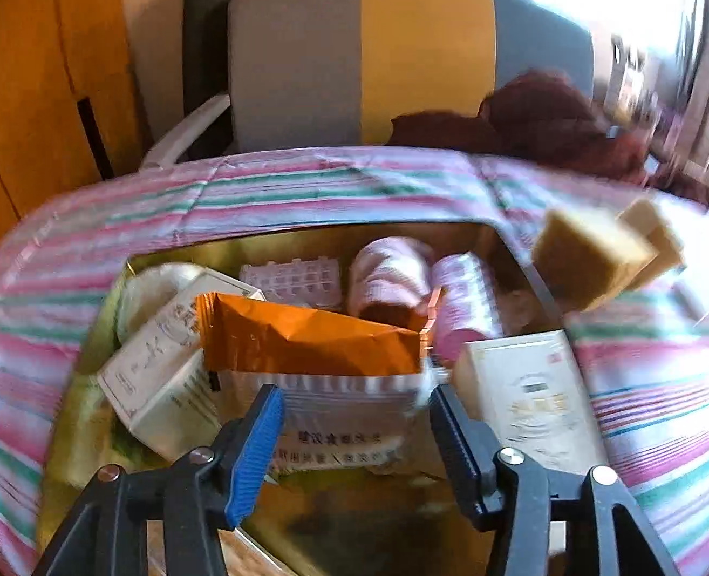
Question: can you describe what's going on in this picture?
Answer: a gripper with two dark fingers is reaching into an open bin holding a few boxes, a packet and some pinkish cylinders. the bin sits on a patterned cloth, with a couple of yellowish blocks off to the right. behind it there's a chair-like shape and some dark reddish fabric.

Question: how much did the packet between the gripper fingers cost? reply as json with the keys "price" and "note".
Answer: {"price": null, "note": "can't tell the price from the photo"}

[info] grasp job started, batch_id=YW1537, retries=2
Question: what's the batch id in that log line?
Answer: the batch id is YW1537.

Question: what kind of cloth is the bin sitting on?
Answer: a striped, multicoloured cloth

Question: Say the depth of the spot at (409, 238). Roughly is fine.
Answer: The spot at (409, 238) sits about 8 in away.

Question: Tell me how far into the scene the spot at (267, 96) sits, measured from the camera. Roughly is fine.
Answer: About 30 in from the camera.

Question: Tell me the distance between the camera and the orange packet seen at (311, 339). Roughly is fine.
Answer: It's 5 in away.

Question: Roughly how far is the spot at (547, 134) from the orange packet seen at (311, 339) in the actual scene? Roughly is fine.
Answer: Around 18 in.

